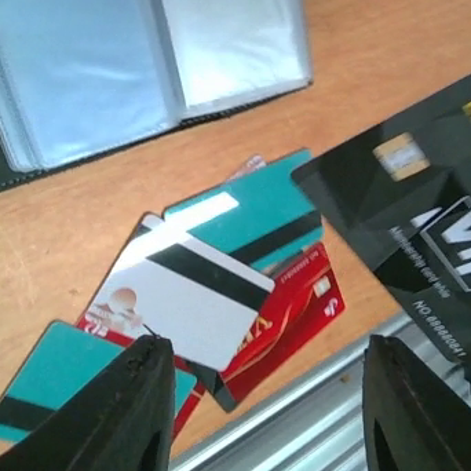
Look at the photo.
The card holder seen at (26, 75) is placed, relative to the teal credit card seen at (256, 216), to the left in this shot.
For the card holder seen at (26, 75) versus the teal credit card in the camera frame, the vertical direction is up.
